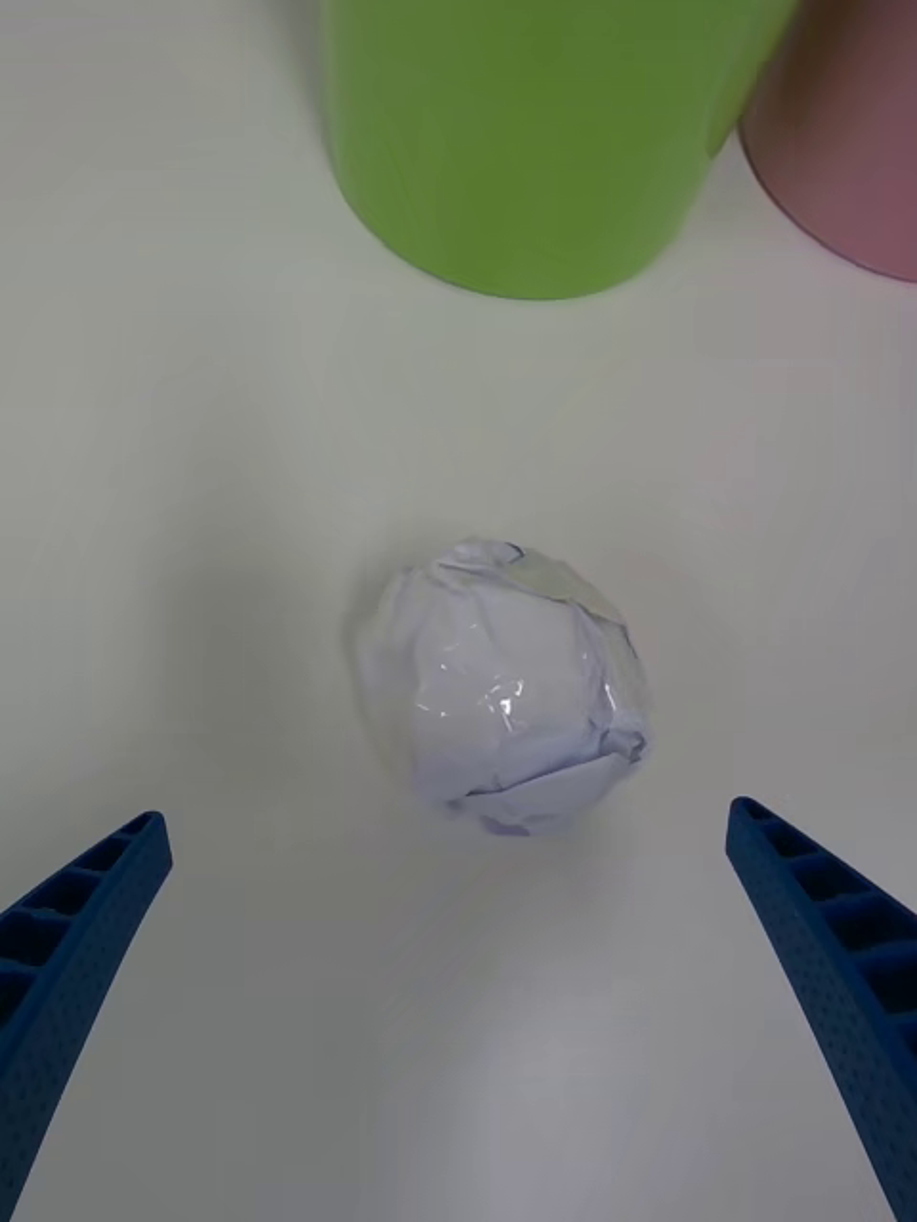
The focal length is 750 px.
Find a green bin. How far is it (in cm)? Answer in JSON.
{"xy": [486, 146], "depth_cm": 22.7}
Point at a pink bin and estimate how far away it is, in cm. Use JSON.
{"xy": [835, 125], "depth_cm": 28.1}
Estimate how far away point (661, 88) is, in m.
0.211
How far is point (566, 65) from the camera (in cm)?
20.1
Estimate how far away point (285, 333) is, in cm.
27.0
